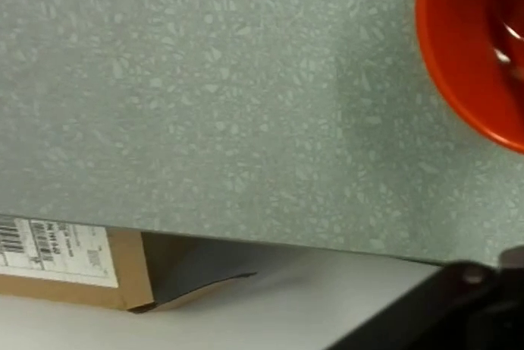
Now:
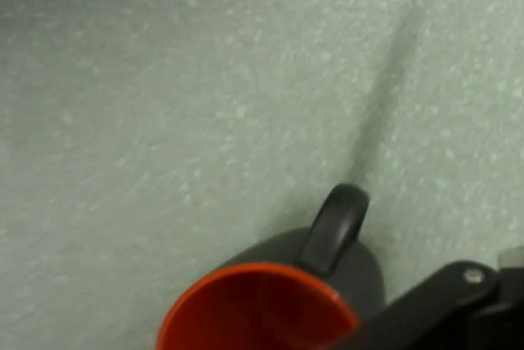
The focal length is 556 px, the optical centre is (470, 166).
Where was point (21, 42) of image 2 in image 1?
out of view
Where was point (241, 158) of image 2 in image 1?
out of view
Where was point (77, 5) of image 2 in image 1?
out of view
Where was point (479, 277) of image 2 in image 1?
on the gripper
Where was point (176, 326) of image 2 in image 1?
out of view
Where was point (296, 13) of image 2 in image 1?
out of view
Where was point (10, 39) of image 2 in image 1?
out of view
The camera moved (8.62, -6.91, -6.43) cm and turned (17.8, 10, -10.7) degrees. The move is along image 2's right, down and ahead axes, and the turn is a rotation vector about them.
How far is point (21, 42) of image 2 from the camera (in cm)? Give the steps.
Match in image 1: out of view, so can't triangulate
Estimated depth ~ 29.2 cm
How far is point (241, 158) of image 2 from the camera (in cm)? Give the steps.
Match in image 1: out of view, so can't triangulate
Estimated depth ~ 30.1 cm
